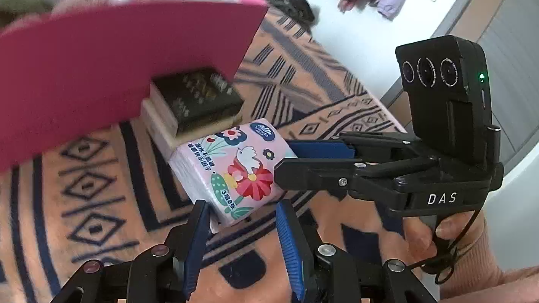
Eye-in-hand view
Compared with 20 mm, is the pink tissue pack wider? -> yes
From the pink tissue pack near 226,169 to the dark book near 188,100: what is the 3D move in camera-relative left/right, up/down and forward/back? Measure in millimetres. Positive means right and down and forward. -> [-30, -45, 32]
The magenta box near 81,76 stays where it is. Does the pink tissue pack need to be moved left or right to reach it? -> left
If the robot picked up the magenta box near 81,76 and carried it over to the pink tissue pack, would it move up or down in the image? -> down
